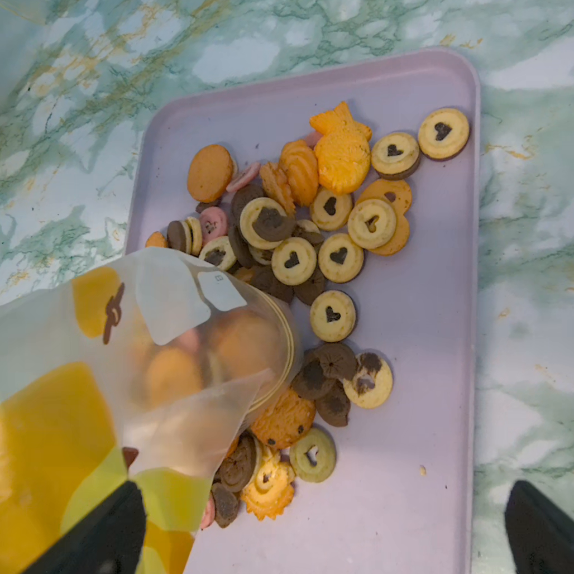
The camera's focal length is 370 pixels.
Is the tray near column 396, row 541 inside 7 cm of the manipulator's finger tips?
No.
